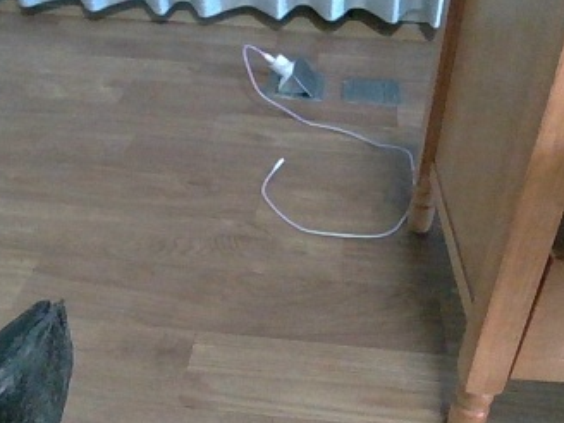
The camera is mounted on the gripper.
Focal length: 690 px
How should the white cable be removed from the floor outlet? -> Grip the plug, not the cord.
The honey-brown wooden nightstand seen at 514,97 and the brown wood-plank floor seen at 69,164: which one is nearer to the camera? -> The honey-brown wooden nightstand
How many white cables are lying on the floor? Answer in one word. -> One
From the viewpoint of this shot, is the spot at 62,246 under 600 mm away? Write 1 for yes and 0 for no. -> 0
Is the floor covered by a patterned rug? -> No, the floor is bare wood-look planks.
I'm trying to figure out if the spot at 110,219 or the spot at 45,416 is closer to the camera. Which? -> The spot at 45,416
Tell me if the spot at 361,67 is nearer to the camera than 3000 mm. Write 1 for yes and 0 for no. -> 1
